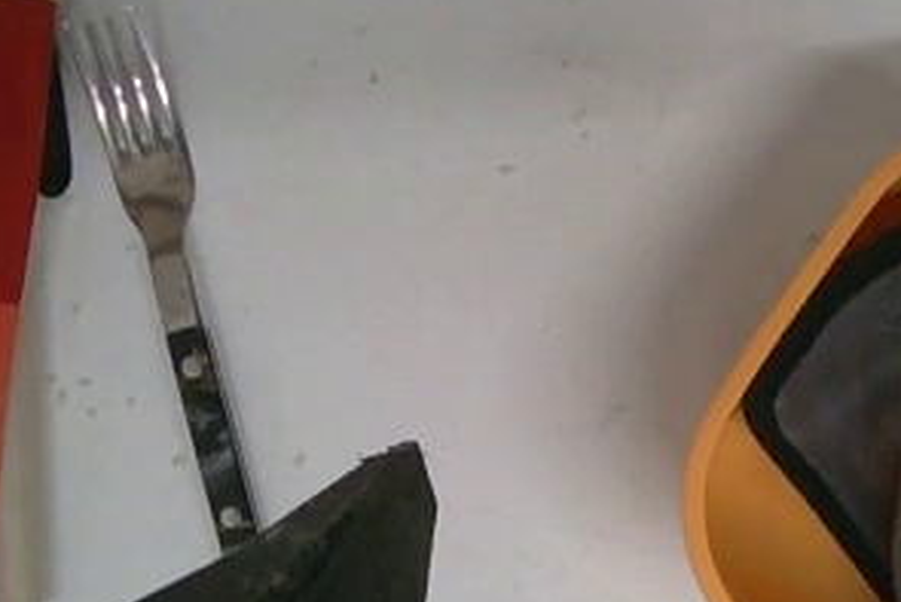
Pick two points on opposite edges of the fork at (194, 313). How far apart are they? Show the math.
True span ≈ 16.5 cm
Opposite edges: (100, 11), (256, 513)
Span in pixels = √((256 - 100)² + (513 - 11)²) = 526 px
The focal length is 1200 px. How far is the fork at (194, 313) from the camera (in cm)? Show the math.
Depth = focal length · true span / span in pixels = 1200 · 16.5 / 526 = 37.6 cm
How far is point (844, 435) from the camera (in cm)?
35.4
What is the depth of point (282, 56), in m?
0.380
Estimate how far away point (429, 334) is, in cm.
37.3
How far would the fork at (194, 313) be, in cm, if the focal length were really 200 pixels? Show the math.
Depth = focal length · true span / span in pixels = 200 · 16.5 / 526 = 6.3 cm
